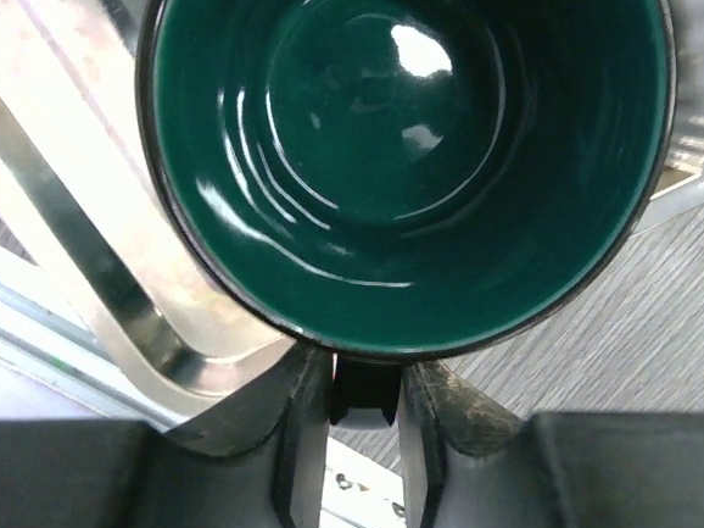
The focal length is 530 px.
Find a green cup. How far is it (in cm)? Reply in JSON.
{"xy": [404, 131], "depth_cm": 13.4}
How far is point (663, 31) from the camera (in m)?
0.081
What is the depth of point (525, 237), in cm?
11.1
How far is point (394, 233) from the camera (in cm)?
13.0
